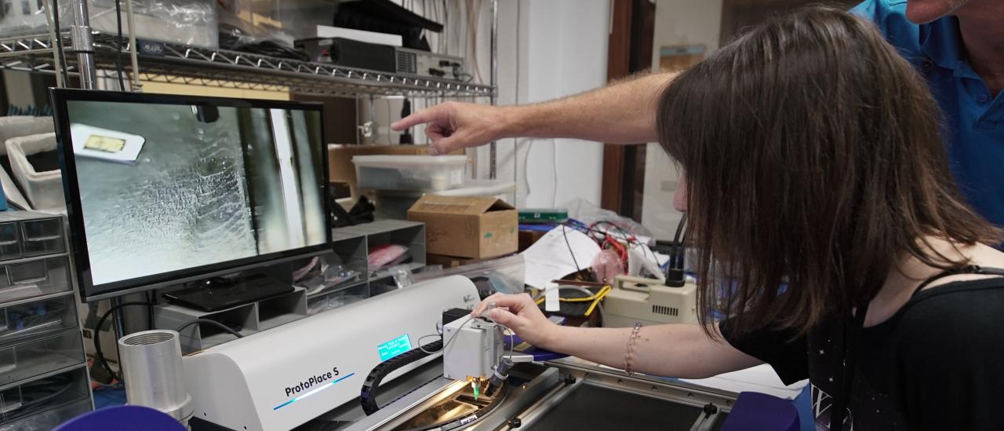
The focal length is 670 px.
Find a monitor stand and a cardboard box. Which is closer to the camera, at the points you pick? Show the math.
Monitor stand: at (228, 291), depth ≈ 121.8 cm
Cardboard box: at (467, 225), depth ≈ 168.9 cm
Compare the depths: 121.8 < 168.9
Closer: monitor stand
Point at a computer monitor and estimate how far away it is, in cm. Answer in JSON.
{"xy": [187, 186], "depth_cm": 114.5}
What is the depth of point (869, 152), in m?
0.78
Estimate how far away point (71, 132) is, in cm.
99.5
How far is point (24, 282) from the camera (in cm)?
101.8
